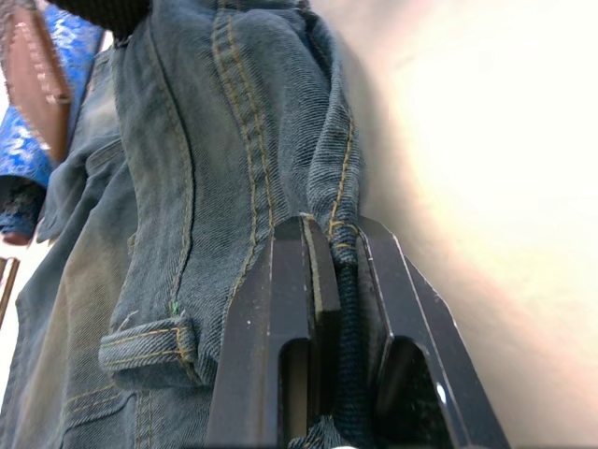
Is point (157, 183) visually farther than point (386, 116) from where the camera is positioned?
Yes

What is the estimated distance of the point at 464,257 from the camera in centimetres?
9.0

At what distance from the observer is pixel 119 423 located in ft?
0.452

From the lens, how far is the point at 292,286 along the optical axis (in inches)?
2.44

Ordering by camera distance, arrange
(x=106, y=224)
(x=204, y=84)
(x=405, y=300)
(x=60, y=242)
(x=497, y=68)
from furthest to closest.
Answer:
(x=60, y=242), (x=106, y=224), (x=204, y=84), (x=497, y=68), (x=405, y=300)

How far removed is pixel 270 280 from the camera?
6.4cm

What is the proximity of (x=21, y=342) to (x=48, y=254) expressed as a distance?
0.234 ft

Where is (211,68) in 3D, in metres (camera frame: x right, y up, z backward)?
(-0.032, 0.057, -0.136)

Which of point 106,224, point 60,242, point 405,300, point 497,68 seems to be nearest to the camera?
point 405,300

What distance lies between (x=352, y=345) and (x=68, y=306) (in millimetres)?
187

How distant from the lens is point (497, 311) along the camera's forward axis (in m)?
0.082

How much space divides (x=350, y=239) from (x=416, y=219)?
0.033m

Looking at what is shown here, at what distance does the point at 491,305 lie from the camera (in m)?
0.083

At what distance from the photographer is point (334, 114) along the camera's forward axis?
0.101m

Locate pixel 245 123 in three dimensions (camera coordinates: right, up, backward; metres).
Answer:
(-0.018, 0.035, -0.128)

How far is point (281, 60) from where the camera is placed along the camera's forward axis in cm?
12.0

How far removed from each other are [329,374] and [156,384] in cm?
7.0

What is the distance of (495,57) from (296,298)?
0.093 metres

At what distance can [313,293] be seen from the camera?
64mm

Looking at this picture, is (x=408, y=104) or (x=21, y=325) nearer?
(x=408, y=104)

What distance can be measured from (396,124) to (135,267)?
0.112 metres

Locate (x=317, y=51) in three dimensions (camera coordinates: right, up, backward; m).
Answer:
(0.007, 0.061, -0.129)

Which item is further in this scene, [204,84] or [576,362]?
[204,84]
